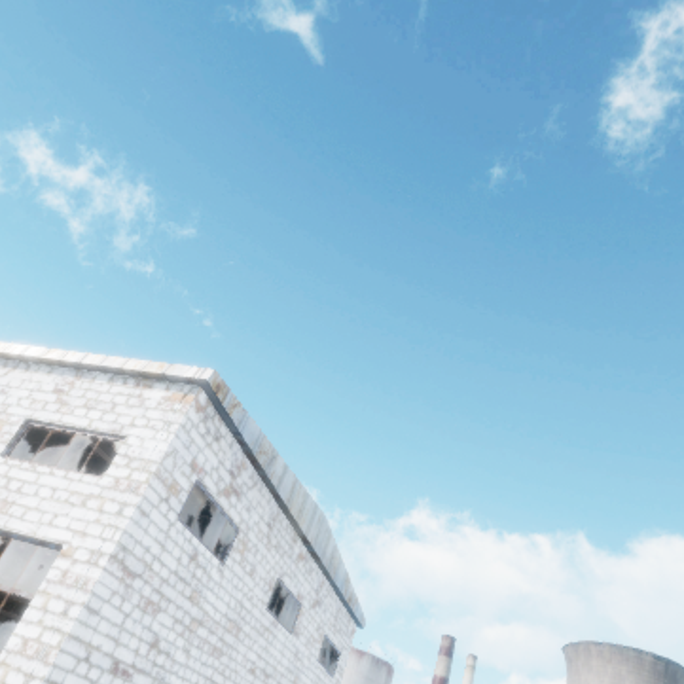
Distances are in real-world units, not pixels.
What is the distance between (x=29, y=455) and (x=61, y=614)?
11554 millimetres

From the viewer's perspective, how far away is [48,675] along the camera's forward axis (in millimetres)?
10094

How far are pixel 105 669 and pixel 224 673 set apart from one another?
534 centimetres

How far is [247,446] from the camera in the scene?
610 inches

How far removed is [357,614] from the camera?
85.2ft

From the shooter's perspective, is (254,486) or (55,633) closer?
(55,633)

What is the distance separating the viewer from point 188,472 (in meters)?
13.6

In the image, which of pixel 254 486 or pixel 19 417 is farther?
pixel 254 486

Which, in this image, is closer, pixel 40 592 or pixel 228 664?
pixel 40 592

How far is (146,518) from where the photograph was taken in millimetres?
12283

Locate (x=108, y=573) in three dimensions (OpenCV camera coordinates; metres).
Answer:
(-4.44, 4.49, 11.33)

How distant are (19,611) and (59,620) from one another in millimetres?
23987

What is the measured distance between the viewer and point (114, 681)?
38.4ft

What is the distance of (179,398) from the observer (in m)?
13.6

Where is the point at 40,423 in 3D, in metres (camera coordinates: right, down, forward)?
(-7.02, 2.01, 14.15)

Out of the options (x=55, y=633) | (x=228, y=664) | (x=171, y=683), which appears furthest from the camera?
(x=228, y=664)

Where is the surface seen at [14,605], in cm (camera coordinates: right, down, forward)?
(-1672, 1365, 3029)

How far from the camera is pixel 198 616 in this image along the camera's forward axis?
47.2 feet

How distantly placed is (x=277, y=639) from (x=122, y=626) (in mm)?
8464

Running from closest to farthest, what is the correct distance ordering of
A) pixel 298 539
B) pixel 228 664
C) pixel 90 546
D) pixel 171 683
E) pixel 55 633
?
pixel 55 633 → pixel 90 546 → pixel 171 683 → pixel 228 664 → pixel 298 539

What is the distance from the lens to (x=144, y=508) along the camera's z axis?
40.0 feet

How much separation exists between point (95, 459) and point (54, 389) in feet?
24.4

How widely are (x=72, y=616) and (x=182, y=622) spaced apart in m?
3.70
